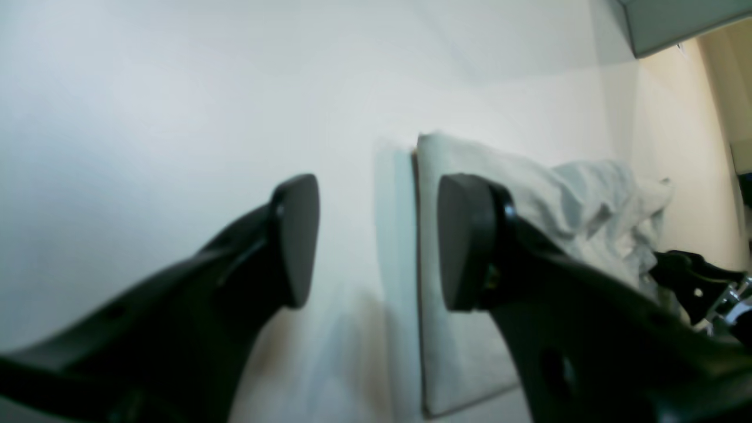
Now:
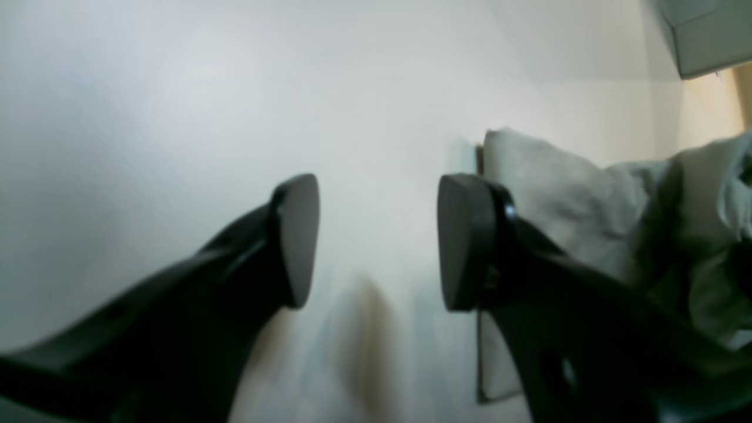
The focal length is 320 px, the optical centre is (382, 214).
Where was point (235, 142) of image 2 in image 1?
[127, 190]
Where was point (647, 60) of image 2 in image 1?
[598, 42]
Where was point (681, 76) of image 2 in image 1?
[635, 55]
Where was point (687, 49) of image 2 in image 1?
[639, 25]
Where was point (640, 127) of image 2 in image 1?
[595, 111]
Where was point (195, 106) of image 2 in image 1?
[73, 156]
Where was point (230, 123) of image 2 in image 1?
[119, 170]
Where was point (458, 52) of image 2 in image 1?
[388, 58]
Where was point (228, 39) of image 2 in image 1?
[109, 76]
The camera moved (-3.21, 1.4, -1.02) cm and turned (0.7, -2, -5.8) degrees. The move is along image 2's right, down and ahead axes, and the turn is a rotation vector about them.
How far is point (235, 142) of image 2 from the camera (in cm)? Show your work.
Match in image 1: (127, 190)
Lens distortion: small
Corrected for the turn = (127, 190) rotated by (-0.7, 2, 5.8) degrees = (148, 170)
Disparity in x = 148 - 235 = -87 px
Pixels from centre = 148 - 382 = -234 px
Depth = (focal length * move right - pixels from centre * move ahead) / disparity = (320 * (-3.21) - (-234) * (-1.02)) / (-87) = (-1027.2 - 238.68) / (-87) = -1265.88 / (-87) = 14.6 cm
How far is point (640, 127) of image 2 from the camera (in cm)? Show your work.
Match in image 1: (595, 111)
Lens distortion: small
Corrected for the turn = (595, 111) rotated by (-0.7, 2, 5.8) degrees = (620, 136)
Disparity in x = 620 - 640 = -20 px
Pixels from centre = 620 - 382 = 238 px
Depth = (focal length * move right - pixels from centre * move ahead) / disparity = (320 * (-3.21) - 238 * (-1.02)) / (-20) = (-1027.2 - (-242.76)) / (-20) = -784.44 / (-20) = 39.2 cm
